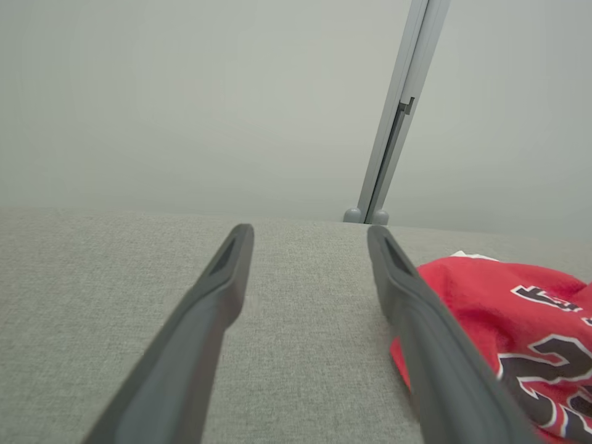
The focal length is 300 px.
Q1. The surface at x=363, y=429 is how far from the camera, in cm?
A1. approx. 17.7 cm

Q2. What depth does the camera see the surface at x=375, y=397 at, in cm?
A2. approx. 19.4 cm

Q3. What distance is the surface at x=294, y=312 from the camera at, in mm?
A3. approx. 250 mm

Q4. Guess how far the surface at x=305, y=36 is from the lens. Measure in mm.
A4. approx. 521 mm

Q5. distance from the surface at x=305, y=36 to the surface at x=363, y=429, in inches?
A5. approx. 22.4 in

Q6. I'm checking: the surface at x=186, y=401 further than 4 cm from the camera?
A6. yes

